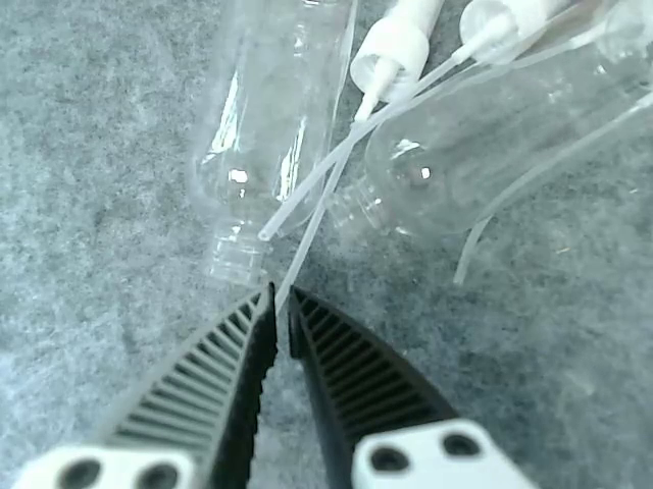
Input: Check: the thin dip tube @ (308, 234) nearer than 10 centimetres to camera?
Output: nope
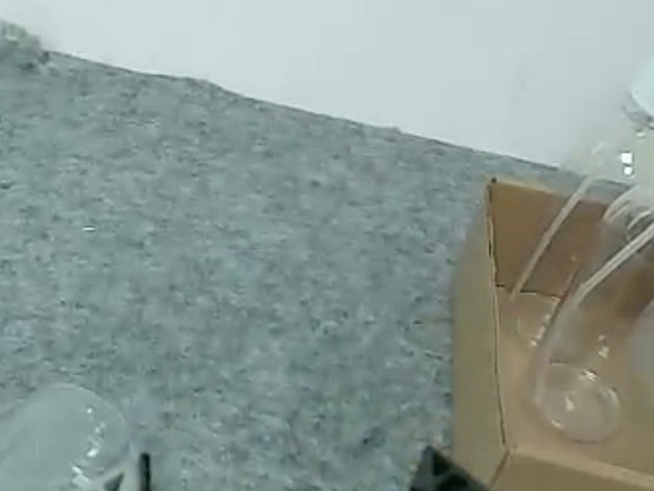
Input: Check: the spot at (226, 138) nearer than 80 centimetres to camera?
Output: yep
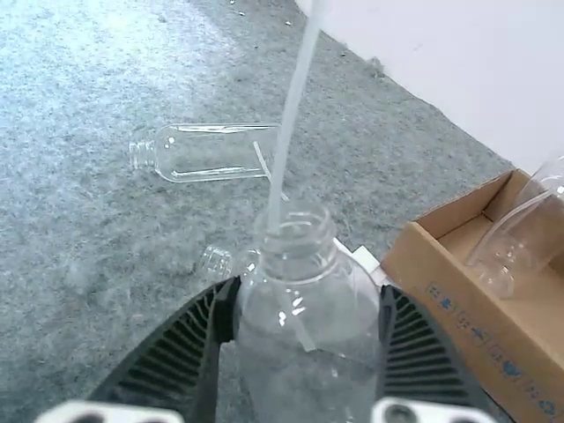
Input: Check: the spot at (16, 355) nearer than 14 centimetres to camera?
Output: nope
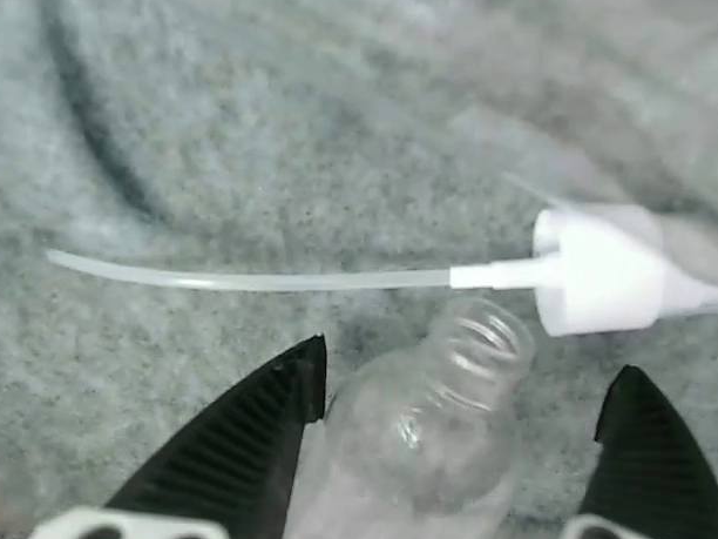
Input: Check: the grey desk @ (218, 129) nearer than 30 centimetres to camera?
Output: yep
